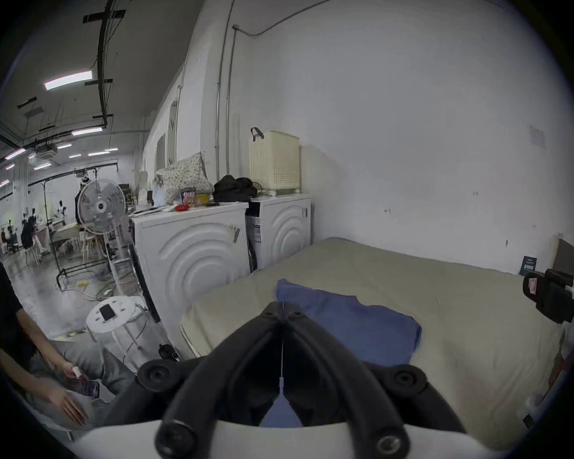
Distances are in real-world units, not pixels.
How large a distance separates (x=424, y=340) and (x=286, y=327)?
0.567 metres

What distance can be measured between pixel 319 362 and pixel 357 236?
1.377 meters

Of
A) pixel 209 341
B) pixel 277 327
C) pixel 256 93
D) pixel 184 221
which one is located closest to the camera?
pixel 277 327

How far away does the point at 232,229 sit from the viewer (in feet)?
2.832

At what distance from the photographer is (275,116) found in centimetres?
160.1

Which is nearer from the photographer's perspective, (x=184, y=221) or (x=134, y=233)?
(x=134, y=233)

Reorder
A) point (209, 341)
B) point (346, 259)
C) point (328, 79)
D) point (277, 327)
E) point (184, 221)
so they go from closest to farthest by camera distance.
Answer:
point (277, 327)
point (209, 341)
point (184, 221)
point (346, 259)
point (328, 79)

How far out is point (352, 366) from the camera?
0.052 m

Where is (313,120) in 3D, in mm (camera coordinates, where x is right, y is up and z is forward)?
(233, 942, 1354)

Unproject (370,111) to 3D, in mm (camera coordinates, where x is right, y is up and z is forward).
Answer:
(619, 871, 1037)

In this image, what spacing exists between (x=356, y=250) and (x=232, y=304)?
0.854 metres

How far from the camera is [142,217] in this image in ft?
1.872

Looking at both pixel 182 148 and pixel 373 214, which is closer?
pixel 373 214

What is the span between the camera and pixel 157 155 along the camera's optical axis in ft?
7.880

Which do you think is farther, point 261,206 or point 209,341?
point 261,206

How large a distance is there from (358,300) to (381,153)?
1017mm

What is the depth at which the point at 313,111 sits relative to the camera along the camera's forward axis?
4.360 feet

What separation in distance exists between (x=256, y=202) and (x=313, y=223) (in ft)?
2.344

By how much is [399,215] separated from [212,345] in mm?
1283

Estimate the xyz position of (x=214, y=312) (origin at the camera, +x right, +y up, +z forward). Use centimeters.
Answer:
(-26.5, -30.2, 57.2)

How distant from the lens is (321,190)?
1.464 m

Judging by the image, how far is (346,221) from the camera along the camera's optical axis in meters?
1.372

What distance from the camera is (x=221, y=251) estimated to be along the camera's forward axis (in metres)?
0.827
